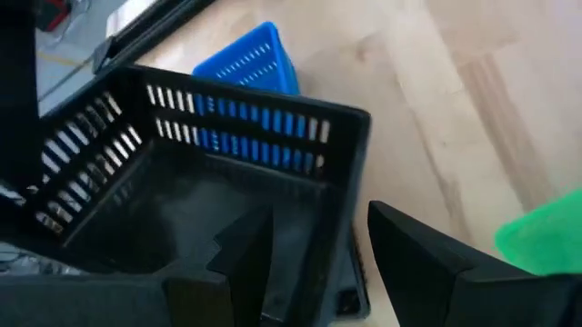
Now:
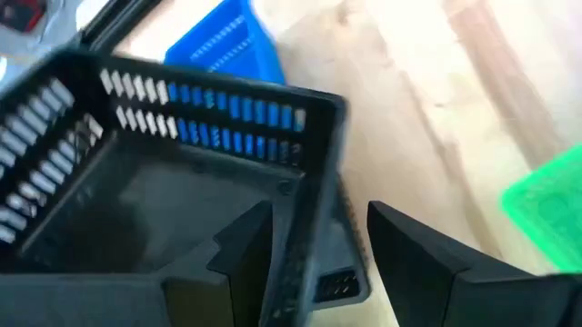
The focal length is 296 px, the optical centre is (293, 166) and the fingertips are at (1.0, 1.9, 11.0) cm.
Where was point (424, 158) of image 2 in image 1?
[427, 191]
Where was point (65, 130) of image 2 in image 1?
[110, 137]
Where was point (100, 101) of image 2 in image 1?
[143, 112]
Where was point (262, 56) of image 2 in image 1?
[284, 79]
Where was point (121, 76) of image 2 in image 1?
[164, 90]
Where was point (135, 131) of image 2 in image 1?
[172, 140]
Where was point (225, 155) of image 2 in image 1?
[254, 165]
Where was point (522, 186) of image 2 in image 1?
[515, 227]
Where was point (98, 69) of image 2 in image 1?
[142, 85]
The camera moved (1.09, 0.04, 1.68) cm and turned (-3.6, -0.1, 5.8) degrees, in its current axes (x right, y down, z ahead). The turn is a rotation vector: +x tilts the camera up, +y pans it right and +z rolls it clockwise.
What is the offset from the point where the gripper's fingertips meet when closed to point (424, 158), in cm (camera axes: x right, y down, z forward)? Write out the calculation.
Match in image 1: (427, 191)
Lens distortion: small
Without the rotation = (427, 191) rotated by (3.6, 0.1, -5.8) degrees = (428, 159)
Parallax in x = 428 - 424 = 4 px, too small to triangulate
Depth by eye ~ 22.5 cm
Right of the camera = (x - centre x) * depth / focal length = (424 - 293) * 22.5 / 296 = 10.0 cm
Down from the camera = (y - centre y) * depth / focal length = (158 - 166) * 22.5 / 296 = -0.6 cm
Offset = (right, down, depth) - fingertips = (10.0, -0.6, 22.5) - (1.0, 1.9, 11.0) = (9.0, -2.5, 11.5) cm
Between the fingers? no
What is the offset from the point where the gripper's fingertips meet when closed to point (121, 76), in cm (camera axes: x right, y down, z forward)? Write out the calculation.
Match in image 1: (164, 90)
Lens distortion: small
Without the rotation = (164, 90) rotated by (3.6, 0.1, -5.8) degrees = (154, 84)
Parallax in x = 154 - 121 = 33 px
Pixels from centre = 154 - 293 = -139 px
Depth = (focal length * move right - pixels from centre * move ahead) / parallax = (296 * 1.09 - (-139) * 1.68) / 33 = (322.64 - (-233.52)) / 33 = 556.16 / 33 = 16.9 cm
Right of the camera ~ -10.0 cm
Down from the camera ~ -5.2 cm
Offset = (right, down, depth) - fingertips = (-10.0, -5.2, 16.9) - (1.0, 1.9, 11.0) = (-11.0, -7.1, 5.9) cm
Between the fingers? no
